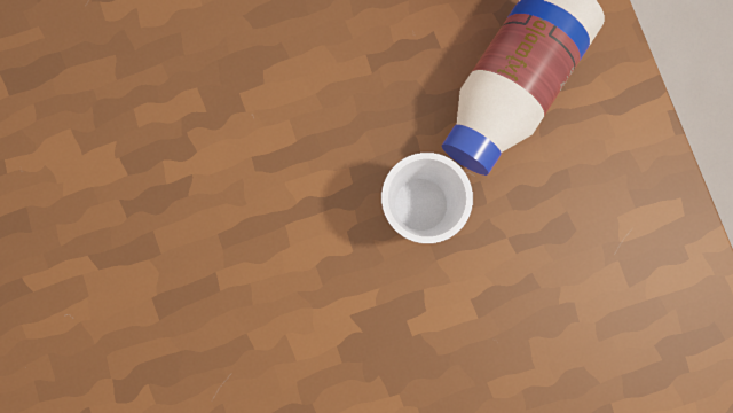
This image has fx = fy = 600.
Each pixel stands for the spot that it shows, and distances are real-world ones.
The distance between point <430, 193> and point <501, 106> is 6.5 cm.
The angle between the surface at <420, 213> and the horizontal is 0 degrees.
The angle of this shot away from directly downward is 6 degrees.
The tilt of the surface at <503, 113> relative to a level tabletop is 28 degrees.
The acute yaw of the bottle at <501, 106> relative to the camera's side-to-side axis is 57 degrees.
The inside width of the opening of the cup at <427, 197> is 4.0 cm.
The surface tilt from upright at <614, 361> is 90 degrees.
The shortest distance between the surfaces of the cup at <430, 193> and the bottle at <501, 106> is 0.9 cm.
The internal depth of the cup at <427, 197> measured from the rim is 3.6 cm.
